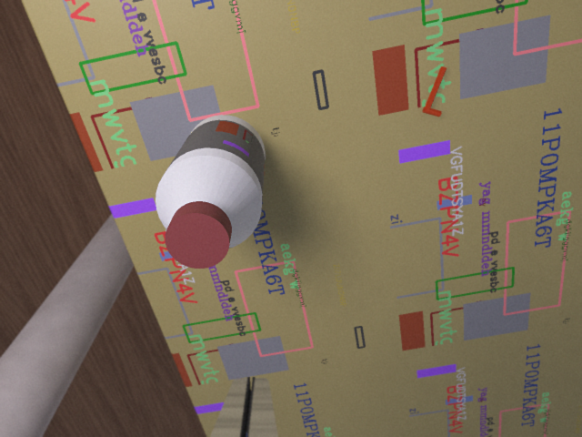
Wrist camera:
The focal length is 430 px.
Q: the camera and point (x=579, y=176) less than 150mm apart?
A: No
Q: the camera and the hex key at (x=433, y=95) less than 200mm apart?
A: No
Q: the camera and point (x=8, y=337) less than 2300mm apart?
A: Yes
